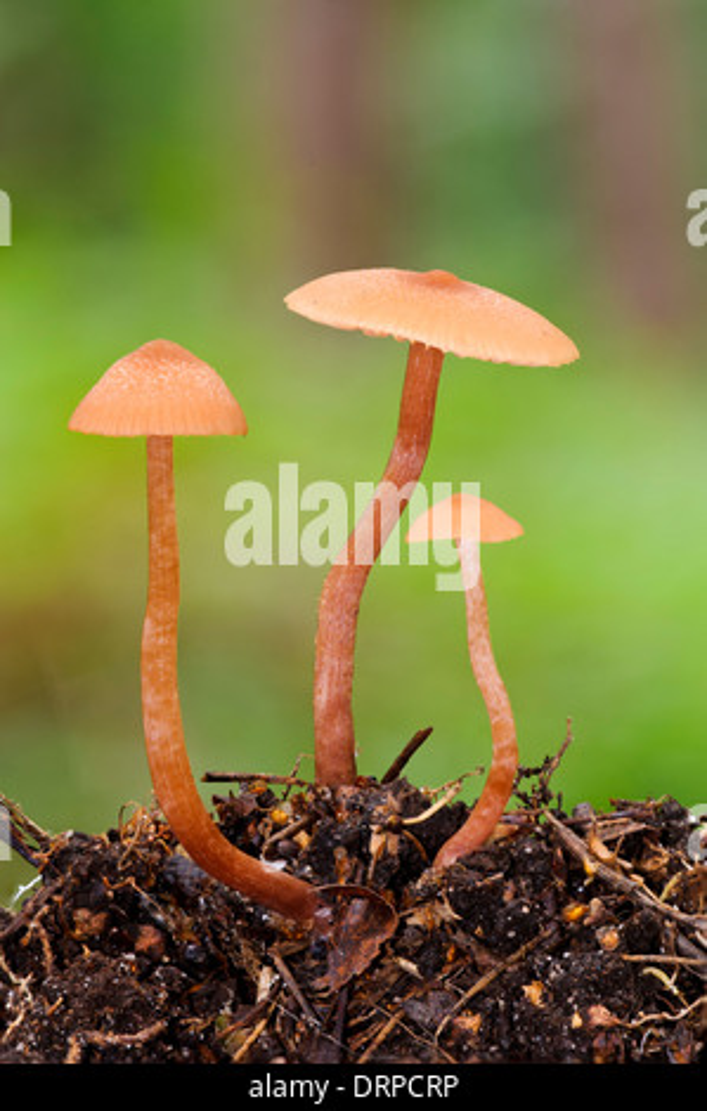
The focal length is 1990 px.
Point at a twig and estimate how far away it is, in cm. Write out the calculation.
Pixel: (493, 977)
Edges: (436, 1031), (554, 927)
Apparent size = sqrt((554 - 436)**2 + (1031 - 927)**2) = 157 px
True size ~ 1.7 cm
Depth = focal length * true size / apparent size = 1990 * 1.7 / 157 = 21.5 cm
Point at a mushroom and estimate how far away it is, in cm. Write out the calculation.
Pixel: (159, 417)
Edges: (145, 346), (221, 880)
Apparent size = sqrt((221 - 145)**2 + (880 - 346)**2) = 539 px
True size ~ 5.9 cm
Depth = focal length * true size / apparent size = 1990 * 5.9 / 539 = 21.8 cm
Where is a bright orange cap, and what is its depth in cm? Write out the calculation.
Pixel: (433, 315)
Edges: (296, 289), (573, 343)
Apparent size = sqrt((573 - 296)**2 + (343 - 289)**2) = 282 px
True size ~ 3.1 cm
Depth = focal length * true size / apparent size = 1990 * 3.1 / 282 = 21.9 cm
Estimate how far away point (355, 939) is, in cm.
22.3
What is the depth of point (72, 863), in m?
0.230
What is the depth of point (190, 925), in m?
0.227
